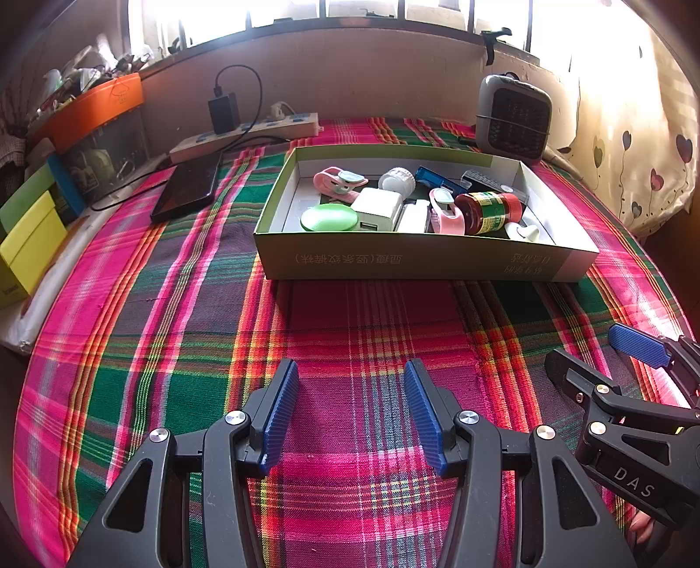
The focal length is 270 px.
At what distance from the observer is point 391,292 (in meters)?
0.157

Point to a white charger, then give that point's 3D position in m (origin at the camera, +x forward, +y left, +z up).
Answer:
(376,209), at (0.172, -0.018, 0.058)

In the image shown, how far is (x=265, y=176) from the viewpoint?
0.856 ft

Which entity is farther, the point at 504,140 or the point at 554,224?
the point at 504,140

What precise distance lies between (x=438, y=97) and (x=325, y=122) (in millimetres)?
229

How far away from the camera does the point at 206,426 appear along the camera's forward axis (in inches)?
4.20

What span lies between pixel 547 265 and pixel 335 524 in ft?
0.638

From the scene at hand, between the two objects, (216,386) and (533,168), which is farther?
(533,168)

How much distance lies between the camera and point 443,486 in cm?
9.0

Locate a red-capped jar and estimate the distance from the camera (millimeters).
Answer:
(488, 213), 167 millimeters

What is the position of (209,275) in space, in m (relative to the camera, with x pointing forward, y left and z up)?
(0.170, 0.098, 0.015)

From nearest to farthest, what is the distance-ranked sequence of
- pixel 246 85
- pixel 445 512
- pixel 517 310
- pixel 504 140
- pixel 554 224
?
pixel 445 512
pixel 517 310
pixel 554 224
pixel 504 140
pixel 246 85

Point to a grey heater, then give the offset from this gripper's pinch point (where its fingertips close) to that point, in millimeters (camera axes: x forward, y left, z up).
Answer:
(512, 118), offset (134, -229, 285)

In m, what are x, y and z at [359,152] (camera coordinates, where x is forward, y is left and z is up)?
(0.233, -0.010, 0.138)

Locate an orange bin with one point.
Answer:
(92, 109)

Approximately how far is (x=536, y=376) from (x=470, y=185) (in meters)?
0.174

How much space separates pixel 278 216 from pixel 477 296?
146mm

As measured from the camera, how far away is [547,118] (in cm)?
24.3

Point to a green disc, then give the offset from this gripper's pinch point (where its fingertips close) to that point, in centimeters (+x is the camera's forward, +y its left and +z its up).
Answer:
(329, 219), offset (1.5, 1.1, 7.8)

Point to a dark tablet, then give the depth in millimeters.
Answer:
(188, 186), 250 millimeters

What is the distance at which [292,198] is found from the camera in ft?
0.737

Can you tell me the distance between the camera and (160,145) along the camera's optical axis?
40.9 cm

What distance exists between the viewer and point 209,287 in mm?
164
